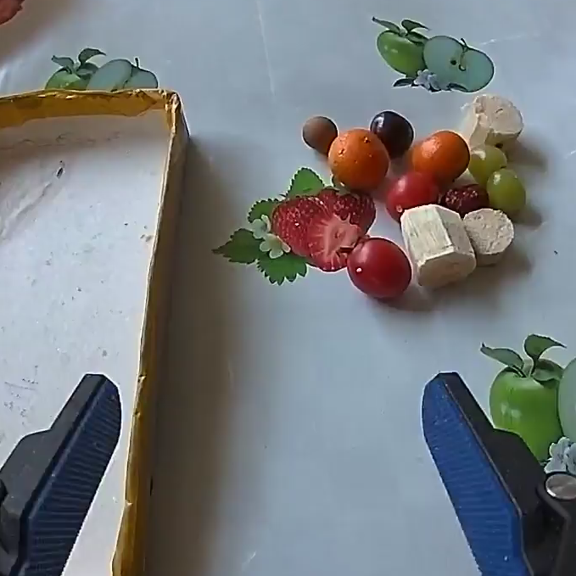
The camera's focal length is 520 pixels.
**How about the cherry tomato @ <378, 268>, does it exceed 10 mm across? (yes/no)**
yes

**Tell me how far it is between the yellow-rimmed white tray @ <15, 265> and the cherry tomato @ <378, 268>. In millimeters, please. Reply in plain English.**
About 218 mm.

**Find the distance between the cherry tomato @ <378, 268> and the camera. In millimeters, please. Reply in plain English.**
258 mm from the camera.

